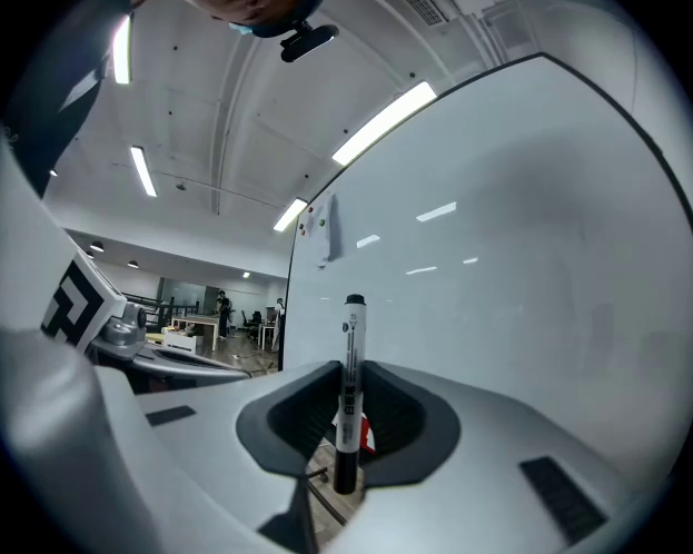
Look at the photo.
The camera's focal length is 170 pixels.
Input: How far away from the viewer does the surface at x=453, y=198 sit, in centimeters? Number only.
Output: 26.2
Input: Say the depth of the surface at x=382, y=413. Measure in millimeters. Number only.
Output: 80
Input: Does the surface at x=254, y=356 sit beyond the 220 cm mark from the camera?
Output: yes
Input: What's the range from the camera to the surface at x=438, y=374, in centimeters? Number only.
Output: 22.9
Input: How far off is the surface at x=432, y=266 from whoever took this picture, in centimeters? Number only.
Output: 27.9
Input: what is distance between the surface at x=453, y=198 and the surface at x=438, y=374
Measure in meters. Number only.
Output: 0.309
